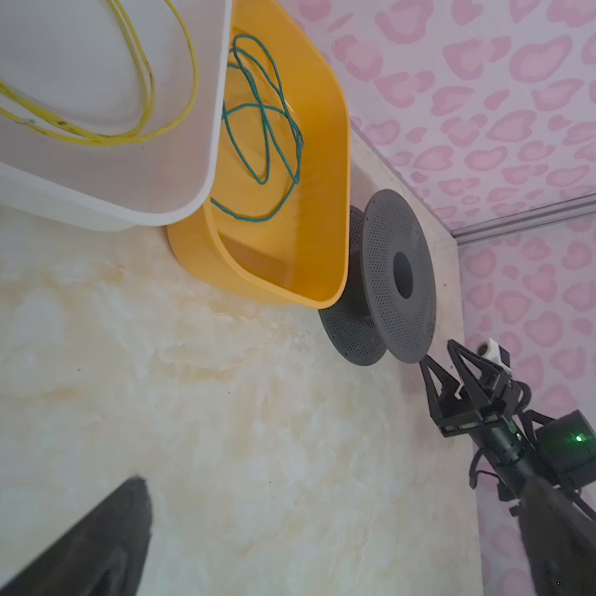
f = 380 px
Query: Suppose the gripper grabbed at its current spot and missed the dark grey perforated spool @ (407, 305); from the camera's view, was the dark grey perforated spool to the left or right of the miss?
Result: Right
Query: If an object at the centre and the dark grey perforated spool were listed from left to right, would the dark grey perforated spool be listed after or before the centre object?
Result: After
